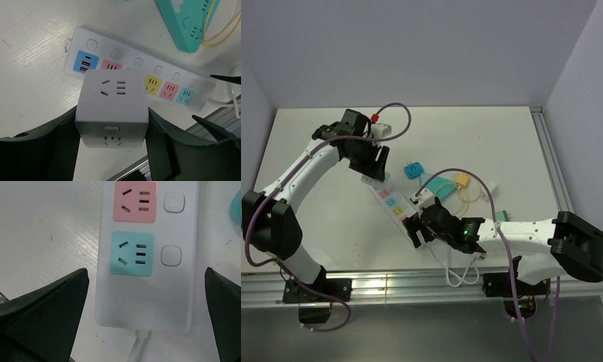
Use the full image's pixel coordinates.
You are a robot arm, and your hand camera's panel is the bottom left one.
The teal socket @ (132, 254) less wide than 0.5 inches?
no
